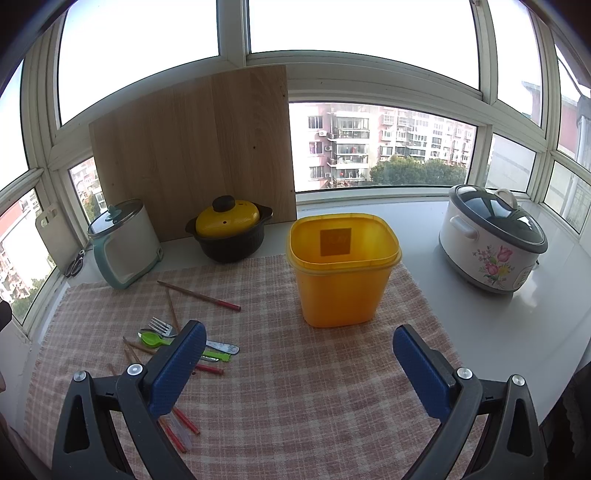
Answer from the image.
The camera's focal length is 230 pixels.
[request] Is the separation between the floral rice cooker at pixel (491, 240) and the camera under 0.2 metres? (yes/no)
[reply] no
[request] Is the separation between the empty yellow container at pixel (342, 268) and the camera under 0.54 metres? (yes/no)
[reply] yes
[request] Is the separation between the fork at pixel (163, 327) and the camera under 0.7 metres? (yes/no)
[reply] yes
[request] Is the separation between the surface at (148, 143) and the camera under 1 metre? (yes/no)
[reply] yes
